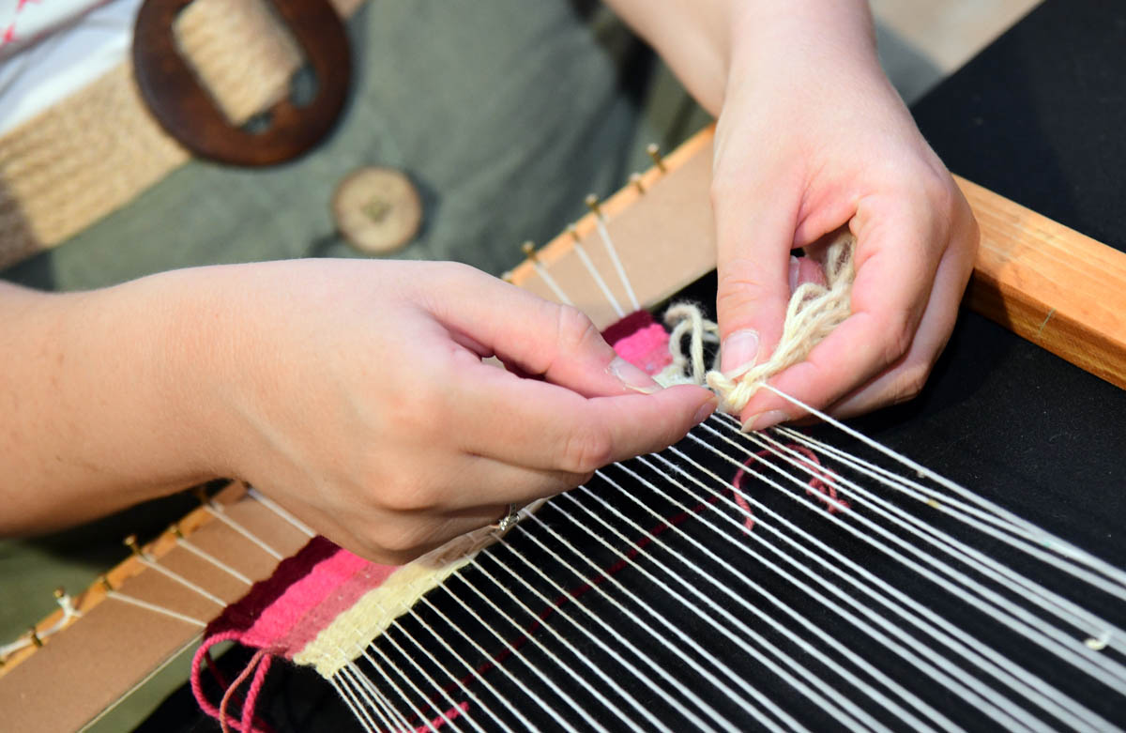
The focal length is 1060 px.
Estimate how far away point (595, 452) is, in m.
0.24
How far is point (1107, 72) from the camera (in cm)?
34.0
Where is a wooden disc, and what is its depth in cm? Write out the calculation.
Location: (377, 209)
Edges: (337, 187), (417, 232)
Size in pixels = sqrt((417 - 337)^2 + (232 - 187)^2) = 92 px
Actual size: about 3.5 cm
Distance = focal length * actual size / size in pixels = 1060 * 3.5 / 92 = 40.3 cm
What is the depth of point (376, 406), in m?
0.24
